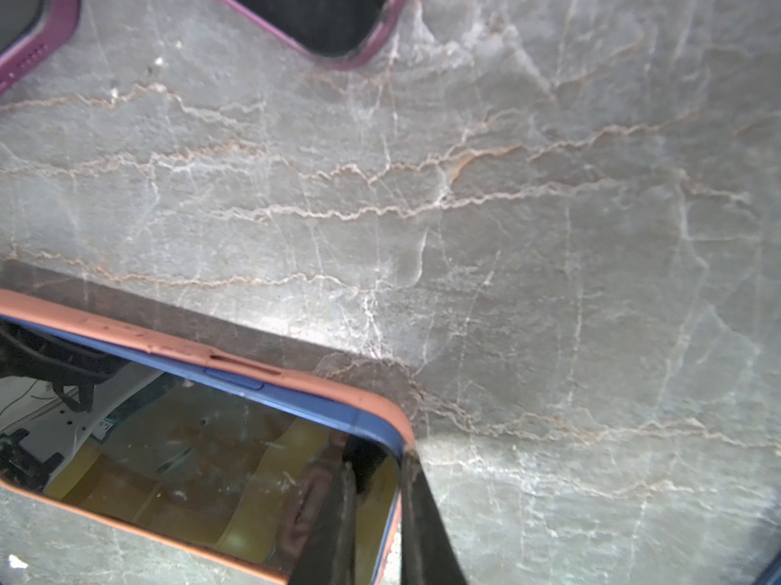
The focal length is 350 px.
Does dragging the salmon phone case at pixel x=137, y=341 rightward take it away from the middle of the image? Format: JSON
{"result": "no"}
Would turning the camera to the left make the pink-cased phone at pixel x=55, y=25 drift toward the edge of the frame? Format: JSON
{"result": "no"}
If arms enter from the left and right edges of the photo and the nearer arm always does the grasp, should the right arm take the pink-cased phone at pixel x=55, y=25? Format: JSON
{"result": "no"}
Starting at the middle of the photo, does the path to the pink phone case at pixel x=8, y=303 head away from or towards the right border? Format: JSON
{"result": "away from"}
